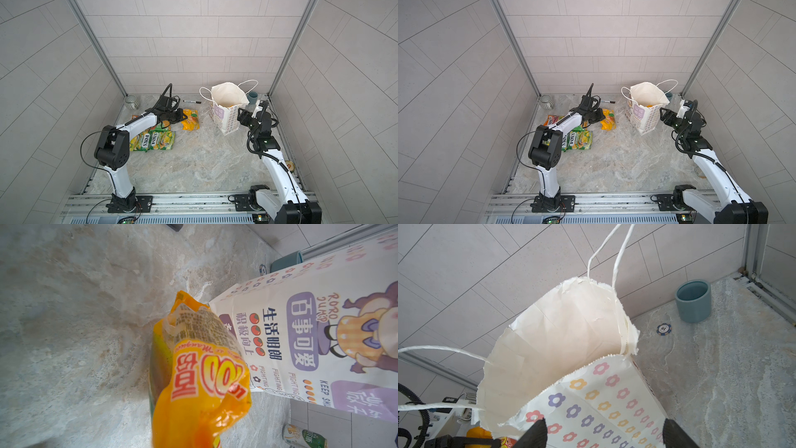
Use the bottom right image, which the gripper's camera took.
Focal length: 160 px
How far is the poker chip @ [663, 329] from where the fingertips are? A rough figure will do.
Approx. 390 millimeters
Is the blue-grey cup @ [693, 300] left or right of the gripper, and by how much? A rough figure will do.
Right by 207 millimeters
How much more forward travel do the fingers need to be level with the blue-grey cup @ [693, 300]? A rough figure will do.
Approx. 290 millimeters
